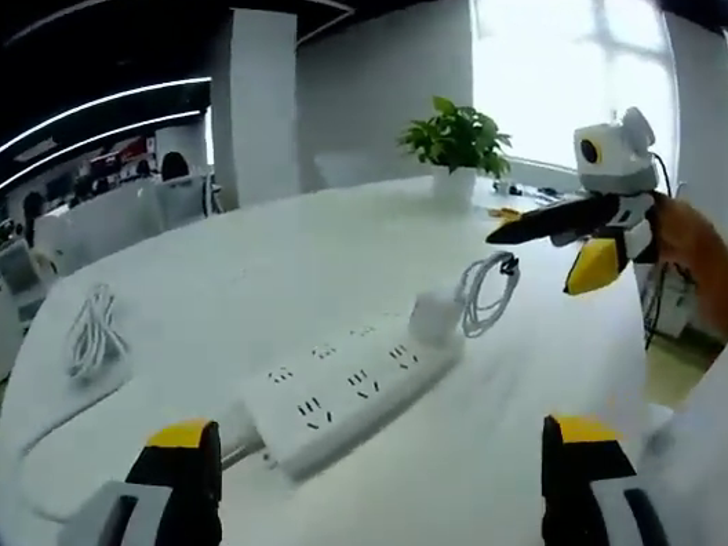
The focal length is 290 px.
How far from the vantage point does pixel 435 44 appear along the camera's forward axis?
1.90 m

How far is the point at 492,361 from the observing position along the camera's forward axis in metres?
0.26

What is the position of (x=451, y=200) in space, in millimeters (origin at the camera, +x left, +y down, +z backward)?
(-278, -234, -886)

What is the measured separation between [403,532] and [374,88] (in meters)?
3.07

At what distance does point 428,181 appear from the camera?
57.22 inches

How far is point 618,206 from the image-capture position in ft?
0.60

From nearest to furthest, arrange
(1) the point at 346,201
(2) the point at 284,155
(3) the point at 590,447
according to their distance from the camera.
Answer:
(3) the point at 590,447 → (1) the point at 346,201 → (2) the point at 284,155

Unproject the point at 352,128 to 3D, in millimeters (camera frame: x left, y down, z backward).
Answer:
(131, -1516, -2806)

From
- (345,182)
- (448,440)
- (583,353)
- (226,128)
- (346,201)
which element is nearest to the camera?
(448,440)

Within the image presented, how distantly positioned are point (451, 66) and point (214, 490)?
8.787 feet

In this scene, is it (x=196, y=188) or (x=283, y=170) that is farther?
(x=283, y=170)

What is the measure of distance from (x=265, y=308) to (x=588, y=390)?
387 millimetres

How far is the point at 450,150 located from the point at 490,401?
762 millimetres

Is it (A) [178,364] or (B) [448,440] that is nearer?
(B) [448,440]

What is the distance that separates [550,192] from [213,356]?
5.091 ft

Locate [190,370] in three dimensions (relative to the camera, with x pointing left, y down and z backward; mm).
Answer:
(184, 100, -257)

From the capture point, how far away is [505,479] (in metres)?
0.14

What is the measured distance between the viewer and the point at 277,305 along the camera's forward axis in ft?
1.22

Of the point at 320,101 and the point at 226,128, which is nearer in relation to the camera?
the point at 226,128

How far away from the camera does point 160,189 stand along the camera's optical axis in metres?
1.49

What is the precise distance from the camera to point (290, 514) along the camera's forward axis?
13.3 centimetres

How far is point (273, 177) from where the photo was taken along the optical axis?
2632 millimetres

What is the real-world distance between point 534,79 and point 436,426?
2288mm
